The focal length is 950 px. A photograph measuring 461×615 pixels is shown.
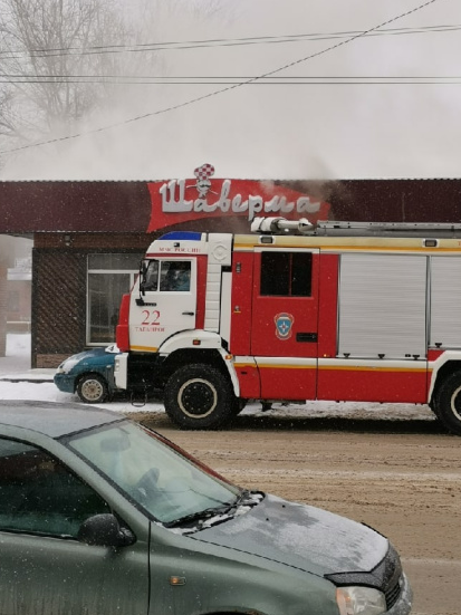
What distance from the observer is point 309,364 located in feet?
45.6

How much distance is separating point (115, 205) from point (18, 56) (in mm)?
12773

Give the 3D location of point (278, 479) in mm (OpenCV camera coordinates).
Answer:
(510, 1808, 10011)

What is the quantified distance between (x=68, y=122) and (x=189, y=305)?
19.7 meters

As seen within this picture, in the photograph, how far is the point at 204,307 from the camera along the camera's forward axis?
46.1 ft

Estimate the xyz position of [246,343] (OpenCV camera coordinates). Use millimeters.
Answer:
(235, 523, 13964)

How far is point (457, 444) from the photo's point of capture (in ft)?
41.0

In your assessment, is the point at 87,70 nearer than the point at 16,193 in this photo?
No

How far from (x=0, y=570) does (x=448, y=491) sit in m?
5.96

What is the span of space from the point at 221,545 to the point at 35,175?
2783 centimetres

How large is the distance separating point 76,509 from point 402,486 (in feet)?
18.8

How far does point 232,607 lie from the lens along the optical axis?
4266 millimetres

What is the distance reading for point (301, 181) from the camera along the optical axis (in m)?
20.6

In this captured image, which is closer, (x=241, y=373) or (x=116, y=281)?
(x=241, y=373)

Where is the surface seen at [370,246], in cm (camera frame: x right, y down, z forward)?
(209, -92, 1405)

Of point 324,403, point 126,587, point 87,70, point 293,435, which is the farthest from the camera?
point 87,70

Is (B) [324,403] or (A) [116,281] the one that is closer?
(B) [324,403]

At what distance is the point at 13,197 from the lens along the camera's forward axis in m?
21.7

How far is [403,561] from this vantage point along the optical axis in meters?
7.03

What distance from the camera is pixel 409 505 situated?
8862 mm

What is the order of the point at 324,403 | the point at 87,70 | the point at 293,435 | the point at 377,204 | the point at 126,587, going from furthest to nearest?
the point at 87,70 → the point at 377,204 → the point at 324,403 → the point at 293,435 → the point at 126,587

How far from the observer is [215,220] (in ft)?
69.2

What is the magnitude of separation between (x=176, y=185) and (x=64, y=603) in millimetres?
16958
